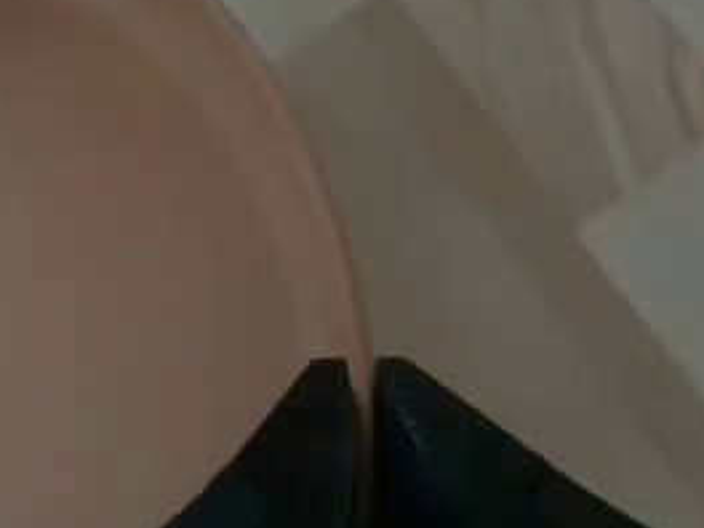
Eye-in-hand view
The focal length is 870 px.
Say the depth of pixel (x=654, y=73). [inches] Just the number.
7.8
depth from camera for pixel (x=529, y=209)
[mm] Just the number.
198
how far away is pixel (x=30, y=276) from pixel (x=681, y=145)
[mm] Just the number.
139
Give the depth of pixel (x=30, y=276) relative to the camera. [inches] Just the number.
5.1
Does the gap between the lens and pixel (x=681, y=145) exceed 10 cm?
yes
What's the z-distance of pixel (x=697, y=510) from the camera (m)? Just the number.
0.179
